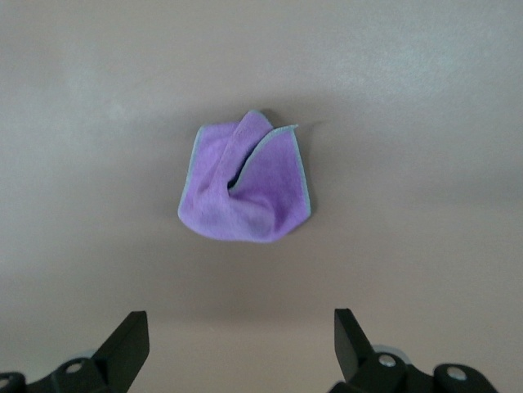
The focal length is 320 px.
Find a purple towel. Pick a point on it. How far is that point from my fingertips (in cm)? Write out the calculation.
Where the fingertips would meet: pixel (242, 313), depth ≈ 16.4 cm
Purple towel: pixel (246, 192), depth ≈ 32.1 cm
Ahead = object depth - fingertip depth = 32.1 - 16.4 = 15.7 cm
Right of the fingertips ≈ -0.6 cm
Down from the fingertips ≈ -6.5 cm
Total distance = √(ahead² + right² + down²) = √(15.7² + (-0.6)² + (-6.5)²) = 17.0 cm
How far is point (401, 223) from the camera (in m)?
0.335
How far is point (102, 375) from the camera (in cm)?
10.8
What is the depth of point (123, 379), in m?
0.122
